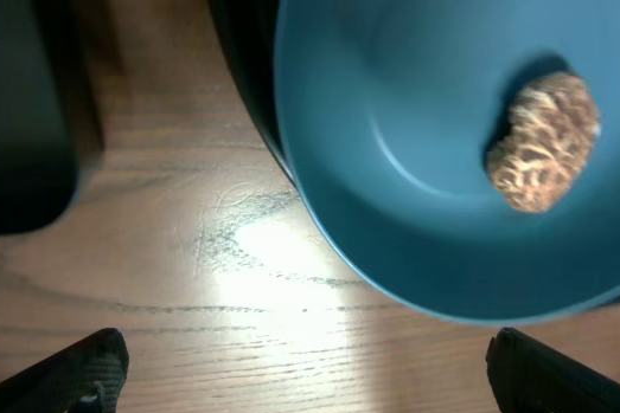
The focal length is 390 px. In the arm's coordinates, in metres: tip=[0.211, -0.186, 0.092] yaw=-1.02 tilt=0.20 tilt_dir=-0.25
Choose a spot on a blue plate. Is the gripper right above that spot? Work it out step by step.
Blue plate: at (403, 72)
Spot straight below the gripper: (278, 216)
Gap right in the image ≈ 0.056 m
Gap up in the image ≈ 0.068 m
Image right, in the arm's axes = (cos(yaw), sin(yaw)) = (cos(-1.02), sin(-1.02)) = (0.523, -0.852)
Image up, in the arm's axes = (-sin(yaw), cos(yaw)) = (0.852, 0.523)
Move = gap right × image right + gap up × image up = 0.056 × (0.523, -0.852) + 0.068 × (0.852, 0.523) = (0.087, -0.012) m
New position = tip + move = (0.211, -0.186) + (0.087, -0.012) = (0.298, -0.198) m
Length of the move = √(0.087² + (-0.012)²) = 0.088 m
Lined up (within 0.02 m)? 0.088 ≥ 0.02, so no
